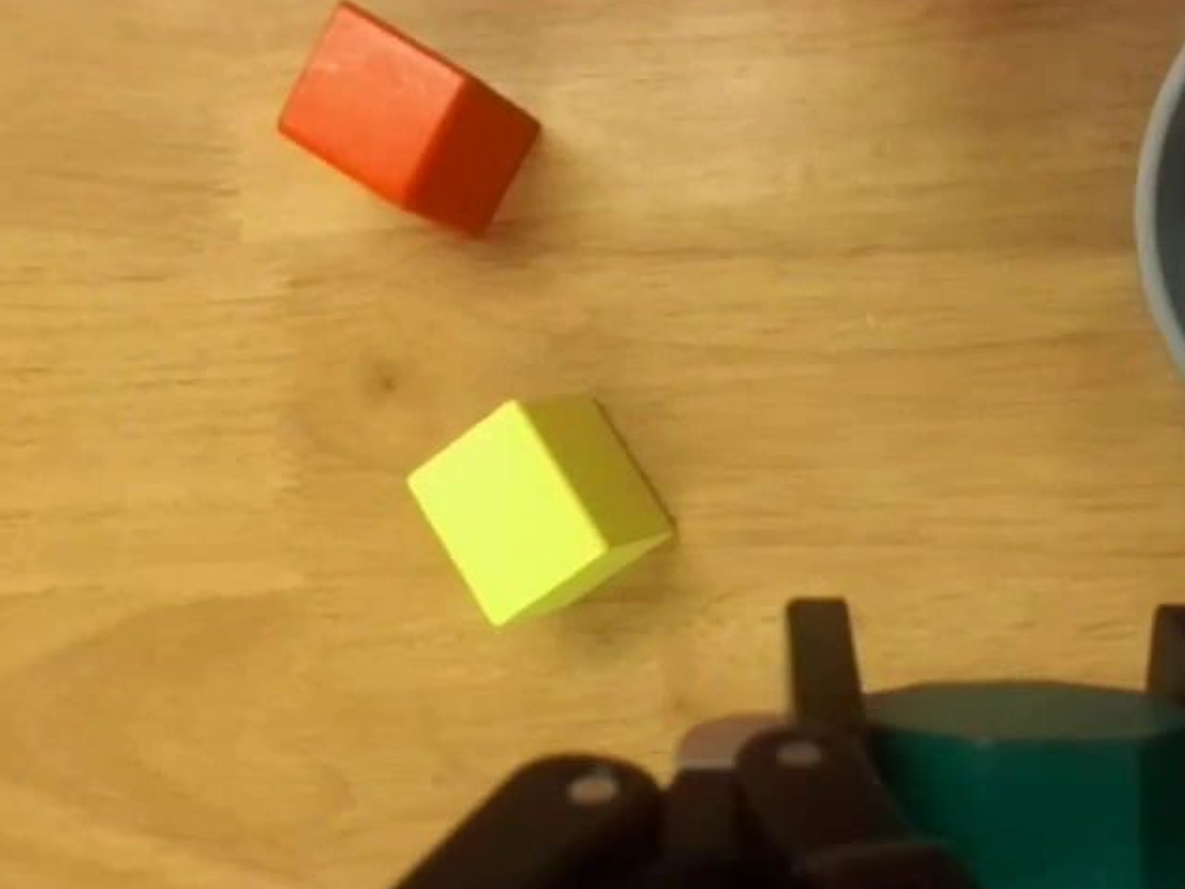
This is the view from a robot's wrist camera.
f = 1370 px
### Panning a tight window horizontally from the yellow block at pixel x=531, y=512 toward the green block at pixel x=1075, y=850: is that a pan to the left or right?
Right.

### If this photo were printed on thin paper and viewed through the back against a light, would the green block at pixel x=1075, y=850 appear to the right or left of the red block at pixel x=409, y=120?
Left.

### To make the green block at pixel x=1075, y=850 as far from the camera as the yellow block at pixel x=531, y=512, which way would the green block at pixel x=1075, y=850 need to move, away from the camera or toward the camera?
Away from the camera.

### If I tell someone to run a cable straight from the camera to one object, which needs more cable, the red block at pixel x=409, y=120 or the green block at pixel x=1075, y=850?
The red block.

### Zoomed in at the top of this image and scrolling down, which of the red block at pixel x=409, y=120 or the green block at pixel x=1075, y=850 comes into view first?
The red block.

